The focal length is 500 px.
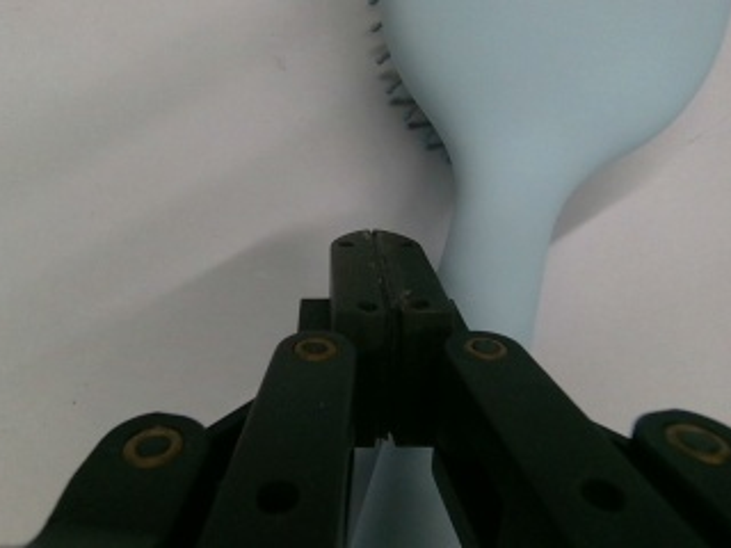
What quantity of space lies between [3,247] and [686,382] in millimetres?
176

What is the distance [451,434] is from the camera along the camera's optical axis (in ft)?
0.24

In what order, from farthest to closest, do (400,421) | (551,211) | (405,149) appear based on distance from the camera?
(405,149) > (551,211) > (400,421)

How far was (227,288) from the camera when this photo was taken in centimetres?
12.0

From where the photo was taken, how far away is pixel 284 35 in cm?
12.5

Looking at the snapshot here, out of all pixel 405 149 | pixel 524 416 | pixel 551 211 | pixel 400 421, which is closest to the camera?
pixel 524 416

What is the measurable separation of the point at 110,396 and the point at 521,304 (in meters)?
0.10

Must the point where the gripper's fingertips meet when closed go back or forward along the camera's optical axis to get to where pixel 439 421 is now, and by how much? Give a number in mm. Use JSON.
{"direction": "back", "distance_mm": 35}

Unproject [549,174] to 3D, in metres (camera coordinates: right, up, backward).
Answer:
(0.036, 0.020, -0.100)

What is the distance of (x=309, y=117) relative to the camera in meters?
0.12

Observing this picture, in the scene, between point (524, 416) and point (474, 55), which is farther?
point (474, 55)

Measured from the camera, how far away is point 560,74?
0.317ft

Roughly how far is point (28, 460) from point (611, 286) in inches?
5.94

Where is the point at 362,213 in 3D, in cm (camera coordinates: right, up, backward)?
(-0.1, 1.5, -12.5)

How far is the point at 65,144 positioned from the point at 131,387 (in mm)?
61

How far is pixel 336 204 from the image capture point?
0.409 feet

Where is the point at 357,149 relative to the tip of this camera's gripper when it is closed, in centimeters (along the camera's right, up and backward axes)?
(-0.6, 3.4, -1.4)

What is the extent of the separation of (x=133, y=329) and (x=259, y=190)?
46 millimetres

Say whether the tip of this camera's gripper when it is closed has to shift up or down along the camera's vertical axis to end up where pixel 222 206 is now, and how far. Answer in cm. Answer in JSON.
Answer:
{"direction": "up", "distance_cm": 1.9}

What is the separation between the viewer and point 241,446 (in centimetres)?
5.3

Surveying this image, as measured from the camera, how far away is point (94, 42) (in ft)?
0.39

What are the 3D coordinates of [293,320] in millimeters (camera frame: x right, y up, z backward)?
(-18, -12, -122)

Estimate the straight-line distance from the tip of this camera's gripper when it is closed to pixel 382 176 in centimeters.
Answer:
3.0

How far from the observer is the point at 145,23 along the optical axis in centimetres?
12.1

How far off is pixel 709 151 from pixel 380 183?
0.297 feet

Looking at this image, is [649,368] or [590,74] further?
[649,368]

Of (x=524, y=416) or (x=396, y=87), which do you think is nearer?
(x=524, y=416)
